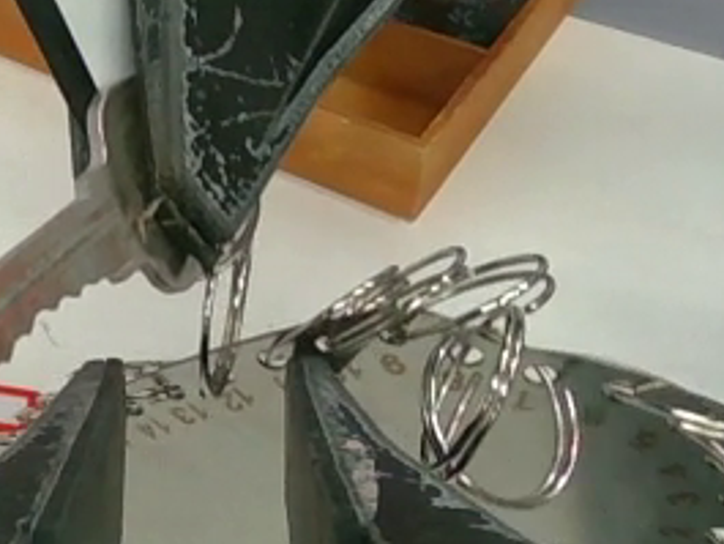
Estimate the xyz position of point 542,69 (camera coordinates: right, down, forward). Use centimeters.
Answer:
(10.3, -11.8, 63.9)

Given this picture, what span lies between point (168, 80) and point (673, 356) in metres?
0.415

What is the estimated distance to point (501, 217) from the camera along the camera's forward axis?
1.799ft

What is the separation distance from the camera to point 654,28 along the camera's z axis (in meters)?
0.738

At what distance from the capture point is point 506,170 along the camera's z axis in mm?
573

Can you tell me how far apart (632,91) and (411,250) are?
191 mm

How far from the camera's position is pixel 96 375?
5.28 inches

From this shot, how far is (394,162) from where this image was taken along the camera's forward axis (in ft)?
1.697

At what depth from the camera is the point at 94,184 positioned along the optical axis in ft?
0.364

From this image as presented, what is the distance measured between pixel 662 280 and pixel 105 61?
44.5 cm

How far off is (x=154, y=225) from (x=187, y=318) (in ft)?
1.214

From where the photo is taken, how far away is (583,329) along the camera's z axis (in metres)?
0.502

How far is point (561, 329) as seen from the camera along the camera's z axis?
0.500 meters

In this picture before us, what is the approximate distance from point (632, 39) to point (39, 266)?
24.22 inches

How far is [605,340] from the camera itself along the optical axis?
1.637 feet

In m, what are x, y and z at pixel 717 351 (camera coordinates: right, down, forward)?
(0.156, 0.035, 0.501)

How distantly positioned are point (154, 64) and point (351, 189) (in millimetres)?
424

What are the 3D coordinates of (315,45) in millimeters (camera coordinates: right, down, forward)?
(-6, -30, 141)
